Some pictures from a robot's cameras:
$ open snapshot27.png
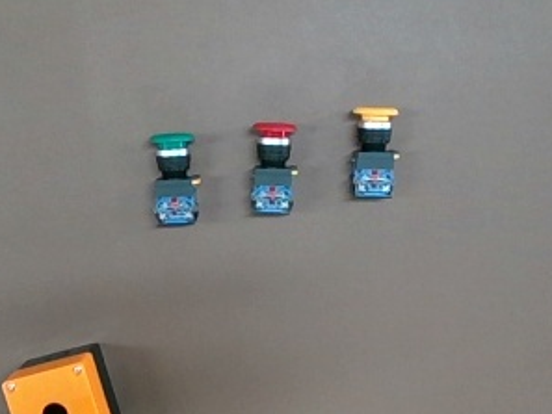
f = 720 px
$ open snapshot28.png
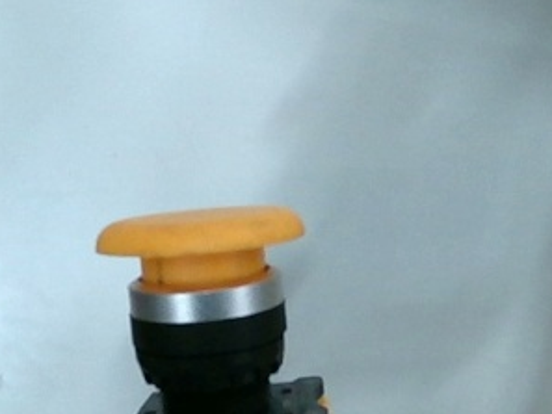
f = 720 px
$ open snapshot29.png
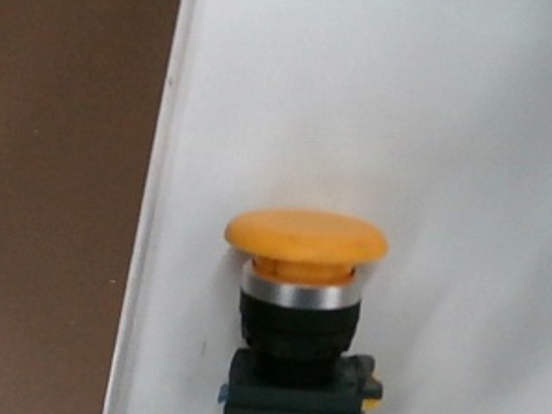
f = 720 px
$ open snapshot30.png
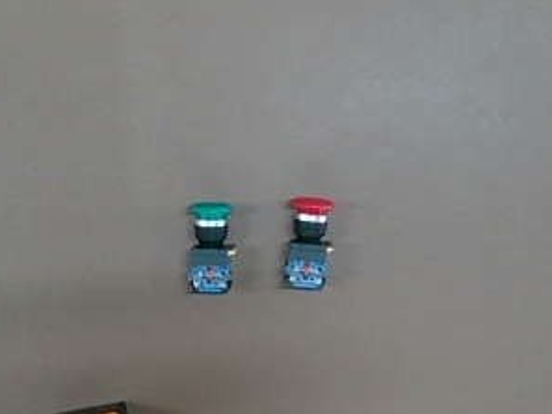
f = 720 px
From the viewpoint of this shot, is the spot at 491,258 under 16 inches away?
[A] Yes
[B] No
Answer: [B]
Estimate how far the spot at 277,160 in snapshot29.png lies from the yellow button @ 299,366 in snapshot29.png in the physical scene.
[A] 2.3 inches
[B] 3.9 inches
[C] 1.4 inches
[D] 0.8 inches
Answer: [A]
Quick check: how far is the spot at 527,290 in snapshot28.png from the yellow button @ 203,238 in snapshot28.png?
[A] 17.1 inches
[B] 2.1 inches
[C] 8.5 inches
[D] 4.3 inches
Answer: [D]
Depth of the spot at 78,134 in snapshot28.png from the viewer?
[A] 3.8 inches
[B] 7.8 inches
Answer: [B]
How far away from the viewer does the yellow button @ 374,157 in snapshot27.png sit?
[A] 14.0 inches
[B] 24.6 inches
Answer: [B]
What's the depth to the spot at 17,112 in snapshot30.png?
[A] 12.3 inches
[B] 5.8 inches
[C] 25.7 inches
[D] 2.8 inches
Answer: [C]
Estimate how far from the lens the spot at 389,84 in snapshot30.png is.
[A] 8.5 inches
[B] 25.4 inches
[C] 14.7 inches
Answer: [B]
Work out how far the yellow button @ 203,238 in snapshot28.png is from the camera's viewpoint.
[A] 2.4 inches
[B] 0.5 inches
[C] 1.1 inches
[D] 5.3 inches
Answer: [D]
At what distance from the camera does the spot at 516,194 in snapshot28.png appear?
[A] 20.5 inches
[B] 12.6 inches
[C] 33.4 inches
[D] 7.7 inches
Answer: [D]
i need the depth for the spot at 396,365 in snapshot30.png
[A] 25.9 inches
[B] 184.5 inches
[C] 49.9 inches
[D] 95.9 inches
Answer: [A]
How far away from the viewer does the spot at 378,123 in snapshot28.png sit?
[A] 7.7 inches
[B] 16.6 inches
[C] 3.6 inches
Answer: [A]
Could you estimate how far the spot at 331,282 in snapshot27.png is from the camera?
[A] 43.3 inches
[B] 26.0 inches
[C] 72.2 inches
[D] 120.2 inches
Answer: [B]
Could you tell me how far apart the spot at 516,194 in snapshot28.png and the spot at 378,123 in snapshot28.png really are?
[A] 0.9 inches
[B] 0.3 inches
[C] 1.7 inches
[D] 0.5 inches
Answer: [C]
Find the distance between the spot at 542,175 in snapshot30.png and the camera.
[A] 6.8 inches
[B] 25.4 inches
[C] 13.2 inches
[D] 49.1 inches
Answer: [B]
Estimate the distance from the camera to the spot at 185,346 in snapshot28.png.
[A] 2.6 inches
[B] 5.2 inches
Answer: [B]
